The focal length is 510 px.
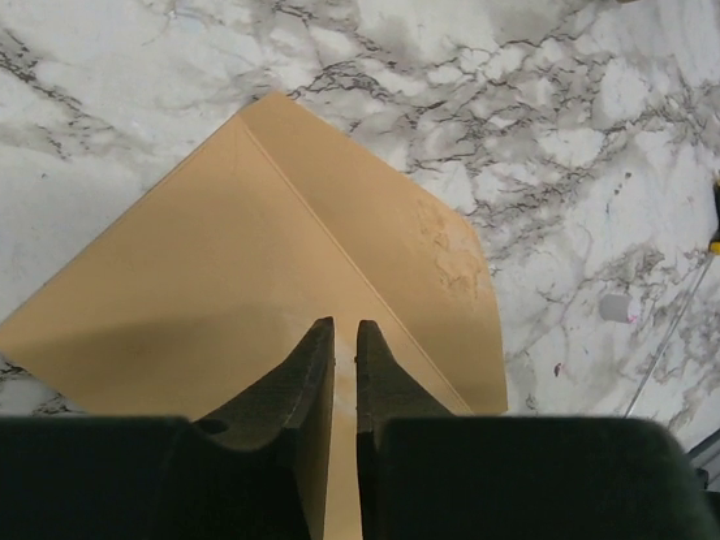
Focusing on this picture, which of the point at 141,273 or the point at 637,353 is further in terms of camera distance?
the point at 637,353

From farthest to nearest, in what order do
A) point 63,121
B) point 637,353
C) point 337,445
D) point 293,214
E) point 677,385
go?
point 677,385, point 637,353, point 337,445, point 293,214, point 63,121

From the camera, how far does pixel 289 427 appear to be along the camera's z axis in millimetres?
74

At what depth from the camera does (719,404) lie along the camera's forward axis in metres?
0.560

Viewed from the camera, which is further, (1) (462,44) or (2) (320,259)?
(1) (462,44)

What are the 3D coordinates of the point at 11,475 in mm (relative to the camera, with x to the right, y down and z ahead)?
(-22, 13, 32)

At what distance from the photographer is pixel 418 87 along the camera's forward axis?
24.5 centimetres

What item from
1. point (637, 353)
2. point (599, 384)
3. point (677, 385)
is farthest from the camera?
point (677, 385)

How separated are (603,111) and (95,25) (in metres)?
0.315

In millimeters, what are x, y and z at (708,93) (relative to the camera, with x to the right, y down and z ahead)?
(318, -161, 452)

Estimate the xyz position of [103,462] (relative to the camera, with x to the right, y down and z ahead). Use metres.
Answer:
(-0.016, 0.012, 0.033)

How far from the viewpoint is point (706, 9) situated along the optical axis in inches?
16.91

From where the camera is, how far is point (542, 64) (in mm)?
300

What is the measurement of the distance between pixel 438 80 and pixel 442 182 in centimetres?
5.1

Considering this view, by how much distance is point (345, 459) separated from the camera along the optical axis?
0.785 feet

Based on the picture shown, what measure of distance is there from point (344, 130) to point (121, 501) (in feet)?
0.673

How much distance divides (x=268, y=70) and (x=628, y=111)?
0.955 feet

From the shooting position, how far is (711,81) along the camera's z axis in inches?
17.85

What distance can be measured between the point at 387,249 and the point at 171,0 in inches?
5.12

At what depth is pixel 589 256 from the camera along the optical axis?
356 millimetres

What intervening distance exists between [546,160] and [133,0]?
0.791ft

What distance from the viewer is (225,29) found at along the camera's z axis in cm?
18.7
